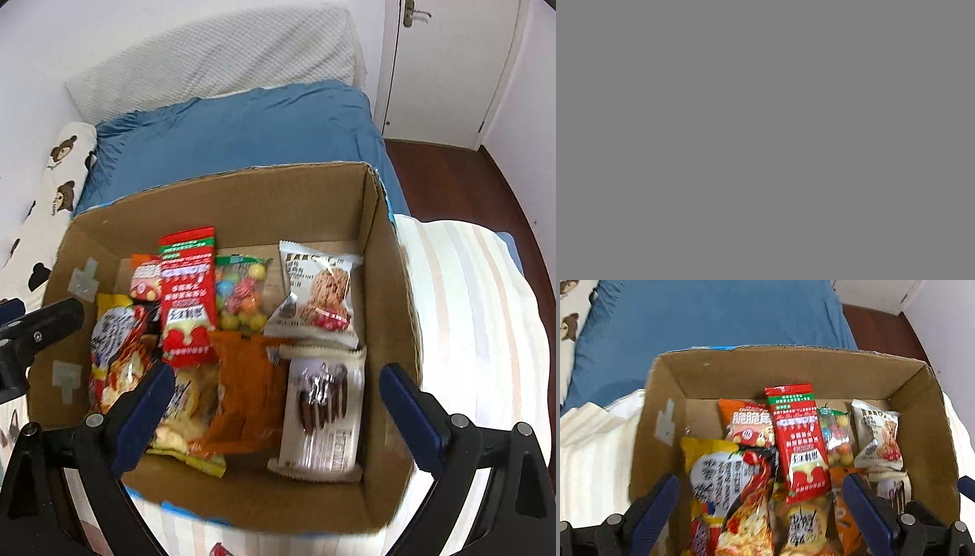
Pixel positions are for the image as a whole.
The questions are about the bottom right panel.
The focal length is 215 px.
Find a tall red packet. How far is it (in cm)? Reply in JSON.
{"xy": [798, 442], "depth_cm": 22.5}
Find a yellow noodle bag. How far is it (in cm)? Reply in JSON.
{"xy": [720, 490], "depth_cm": 20.1}
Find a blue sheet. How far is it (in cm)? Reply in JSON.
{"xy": [716, 303], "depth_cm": 79.3}
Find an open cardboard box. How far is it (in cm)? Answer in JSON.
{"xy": [828, 365], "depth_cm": 21.9}
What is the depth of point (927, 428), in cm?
21.5
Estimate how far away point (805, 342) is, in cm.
74.2
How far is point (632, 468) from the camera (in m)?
0.15
